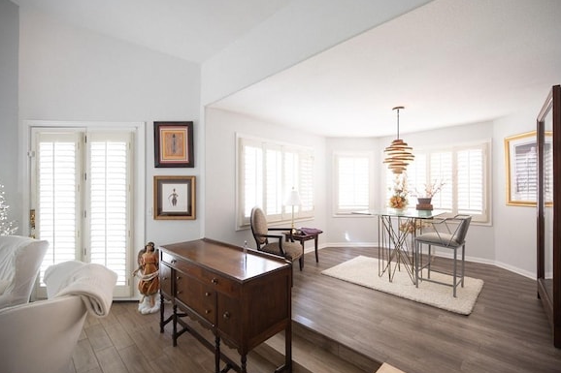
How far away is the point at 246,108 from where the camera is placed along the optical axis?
3.35 metres

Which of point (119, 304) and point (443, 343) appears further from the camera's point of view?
point (119, 304)

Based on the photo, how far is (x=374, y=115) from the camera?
3696 millimetres

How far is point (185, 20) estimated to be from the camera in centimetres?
244

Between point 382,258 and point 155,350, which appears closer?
point 155,350

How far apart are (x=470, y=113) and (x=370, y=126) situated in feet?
4.80

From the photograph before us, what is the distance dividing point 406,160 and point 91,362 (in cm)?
398

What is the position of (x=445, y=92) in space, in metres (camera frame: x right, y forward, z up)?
(1.92, 2.74, 1.09)

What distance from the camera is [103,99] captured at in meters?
3.11

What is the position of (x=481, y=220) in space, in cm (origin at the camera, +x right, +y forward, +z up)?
(345, 399, -58)

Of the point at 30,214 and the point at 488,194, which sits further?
the point at 488,194

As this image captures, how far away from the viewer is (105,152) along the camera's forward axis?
3084 mm

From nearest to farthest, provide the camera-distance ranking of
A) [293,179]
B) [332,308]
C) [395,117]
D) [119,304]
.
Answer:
[332,308]
[119,304]
[395,117]
[293,179]

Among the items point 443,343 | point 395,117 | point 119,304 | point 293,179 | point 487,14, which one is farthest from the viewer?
point 293,179

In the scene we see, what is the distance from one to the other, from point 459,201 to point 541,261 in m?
1.72

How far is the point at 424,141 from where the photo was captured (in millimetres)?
4648

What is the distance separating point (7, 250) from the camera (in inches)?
83.4

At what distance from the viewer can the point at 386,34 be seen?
68.6 inches

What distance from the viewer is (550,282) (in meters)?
2.30

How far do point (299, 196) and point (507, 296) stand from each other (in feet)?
10.1

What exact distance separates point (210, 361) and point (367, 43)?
2.93 m

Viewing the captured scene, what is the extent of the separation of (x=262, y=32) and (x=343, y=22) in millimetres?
930

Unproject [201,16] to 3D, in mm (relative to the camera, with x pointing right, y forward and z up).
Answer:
(-735, 2347, 1601)
